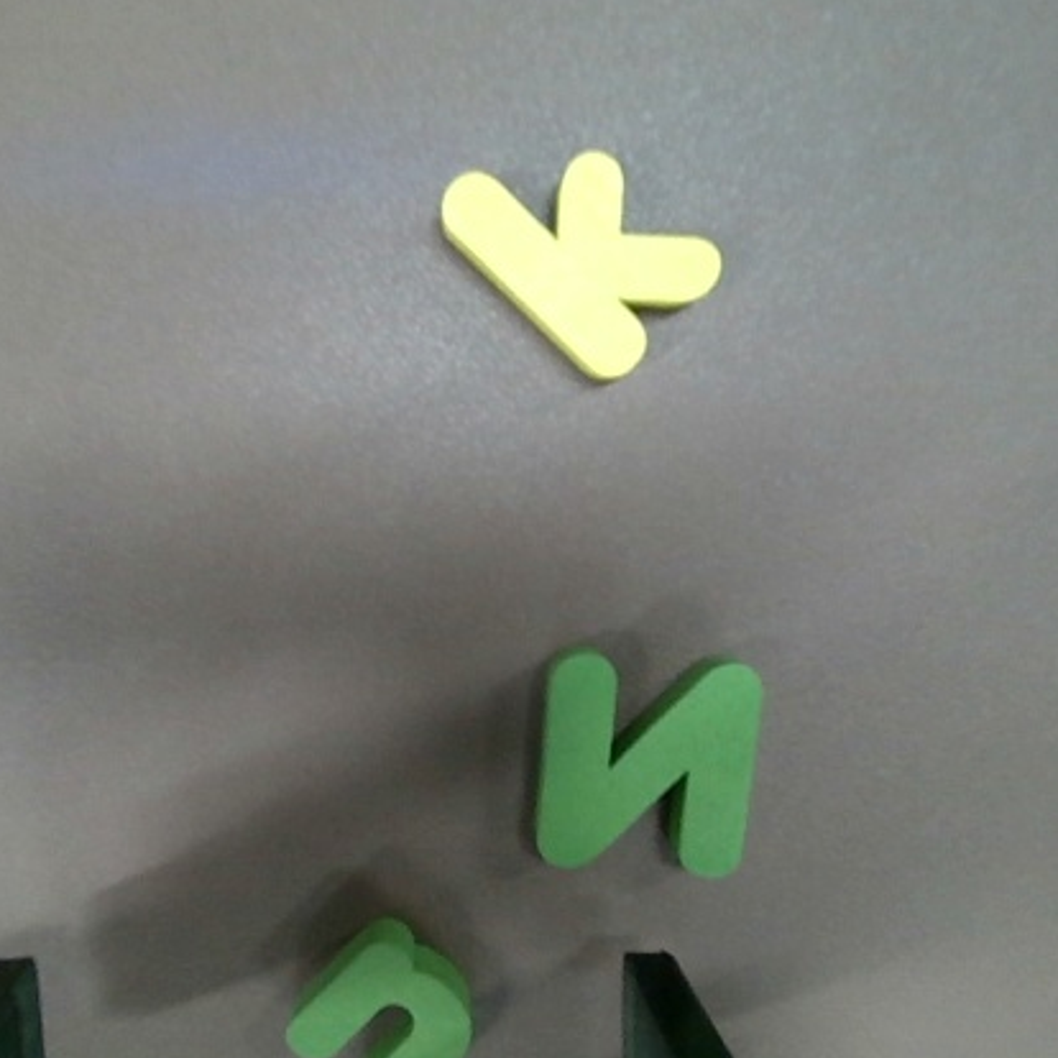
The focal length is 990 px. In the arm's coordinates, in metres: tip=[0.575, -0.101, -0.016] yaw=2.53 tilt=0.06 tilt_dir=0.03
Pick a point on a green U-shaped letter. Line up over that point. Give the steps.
Green U-shaped letter: at (440, 1020)
Where the gripper would land: (333, 972)
Error right in the picture ≈ 0.018 m
Error up in the picture ≈ 0.000 m
Picture right, in the arm's axes = (cos(yaw), sin(yaw)) = (cos(2.53), sin(2.53)) = (-0.819, 0.574)
Picture up, in the arm's axes = (-sin(yaw), cos(yaw)) = (-0.574, -0.819)
Move = error right * picture right + error up * picture up = 0.018 * (-0.819, 0.574) + 0.000 * (-0.574, -0.819) = (-0.015, 0.010) m
Target = tip + move = (0.575, -0.101) + (-0.015, 0.010) = (0.560, -0.091) m
Length of the move = sqrt((-0.015)^2 + 0.010^2) = 0.018 m
Lined up already (within 0.02 m)? 0.018 < 0.02, so yes
